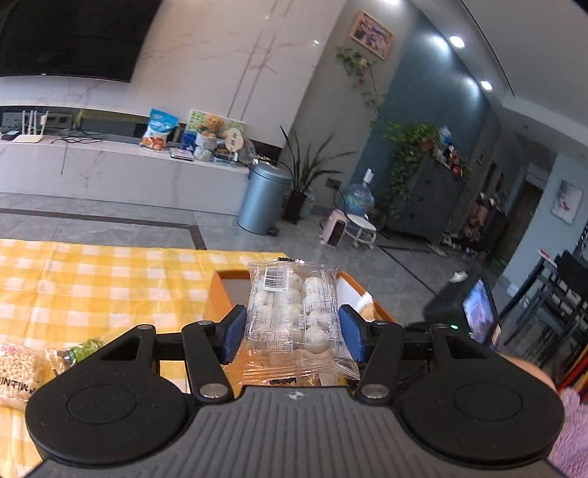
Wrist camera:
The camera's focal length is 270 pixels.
Prompt: Do you have the checked yellow cloth in sight? (yes/no)
Response: Yes.

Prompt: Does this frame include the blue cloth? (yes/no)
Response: No.

